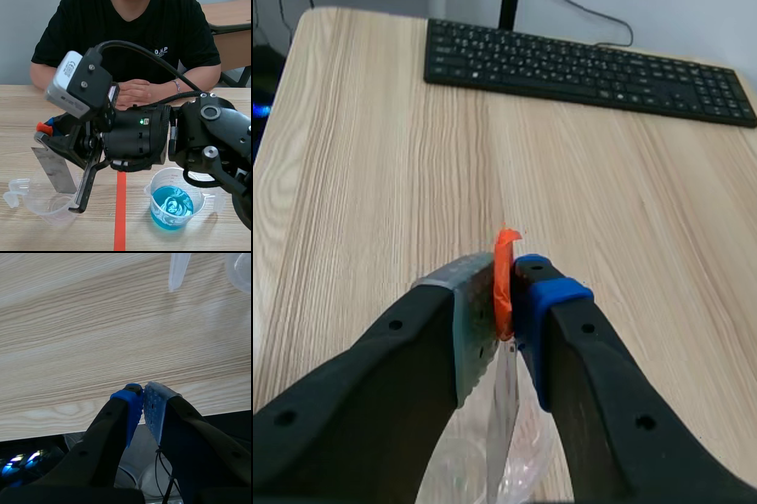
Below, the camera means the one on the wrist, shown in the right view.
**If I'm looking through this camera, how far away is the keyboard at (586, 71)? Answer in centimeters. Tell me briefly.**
From the lens, the keyboard at (586, 71) is about 56.9 cm away.

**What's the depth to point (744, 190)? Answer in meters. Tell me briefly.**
Point (744, 190) sits 0.492 m from the camera.

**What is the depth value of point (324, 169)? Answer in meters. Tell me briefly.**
From the lens, point (324, 169) is about 0.416 m away.

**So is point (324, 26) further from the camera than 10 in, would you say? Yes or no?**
Yes.

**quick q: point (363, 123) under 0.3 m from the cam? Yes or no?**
No.

